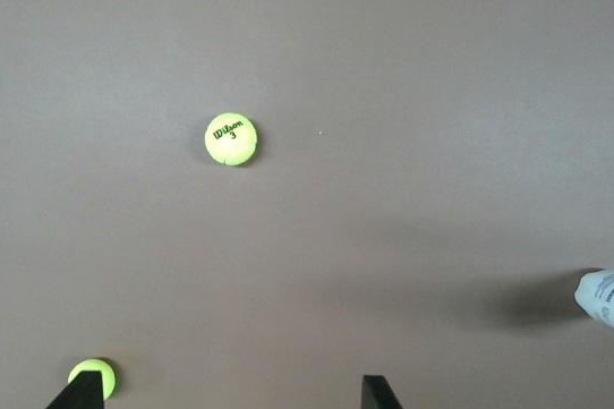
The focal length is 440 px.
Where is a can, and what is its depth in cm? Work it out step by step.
Pixel: (602, 298)
Endpoints: (597, 271), (597, 320)
Span in the image = 320 - 271 = 49 px
Real span: about 6.9 cm
Distance = focal length * real span / span in the image = 440 * 6.9 / 49 = 62.0 cm
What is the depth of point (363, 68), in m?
0.596
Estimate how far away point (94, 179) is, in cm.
64.2
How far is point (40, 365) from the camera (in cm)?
69.7
